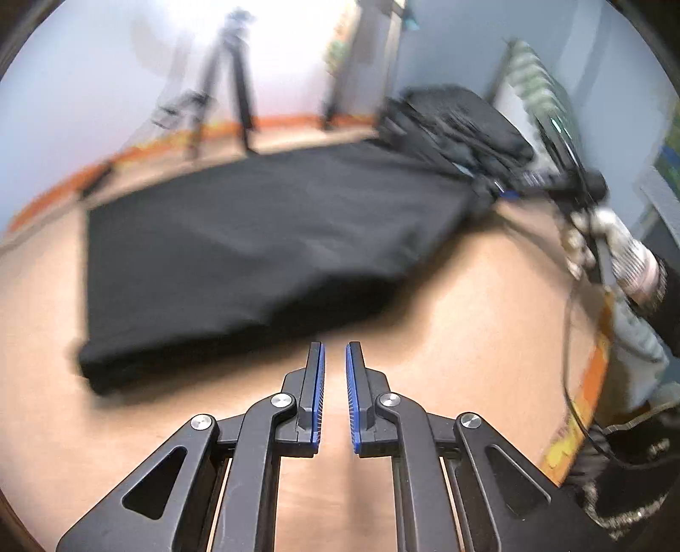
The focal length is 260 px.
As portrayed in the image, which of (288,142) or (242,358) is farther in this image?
(288,142)

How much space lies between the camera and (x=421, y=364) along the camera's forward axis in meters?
0.165

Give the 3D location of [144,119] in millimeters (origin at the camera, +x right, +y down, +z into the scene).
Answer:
(-312, -266, 273)

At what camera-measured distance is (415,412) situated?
0.222ft

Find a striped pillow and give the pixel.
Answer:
[536, 89]

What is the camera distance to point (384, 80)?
433 mm

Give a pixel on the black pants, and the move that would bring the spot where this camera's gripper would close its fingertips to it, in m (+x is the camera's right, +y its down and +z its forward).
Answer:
(264, 238), offset (-0.056, -0.070, 0.066)

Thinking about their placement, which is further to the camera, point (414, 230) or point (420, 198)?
point (420, 198)

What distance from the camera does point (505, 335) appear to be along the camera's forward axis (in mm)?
195

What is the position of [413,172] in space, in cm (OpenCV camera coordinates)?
(10.2, -14.7, 31.4)

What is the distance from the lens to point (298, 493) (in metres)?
0.104

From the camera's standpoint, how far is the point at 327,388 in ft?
0.479

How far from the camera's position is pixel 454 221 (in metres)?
0.248

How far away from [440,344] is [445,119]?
33.6 centimetres

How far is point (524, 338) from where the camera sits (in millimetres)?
198

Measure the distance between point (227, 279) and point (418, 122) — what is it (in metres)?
0.412

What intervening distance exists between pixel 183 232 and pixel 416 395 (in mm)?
219

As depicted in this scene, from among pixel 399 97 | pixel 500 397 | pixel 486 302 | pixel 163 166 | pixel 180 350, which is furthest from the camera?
pixel 399 97

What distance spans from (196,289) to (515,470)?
19.1 centimetres
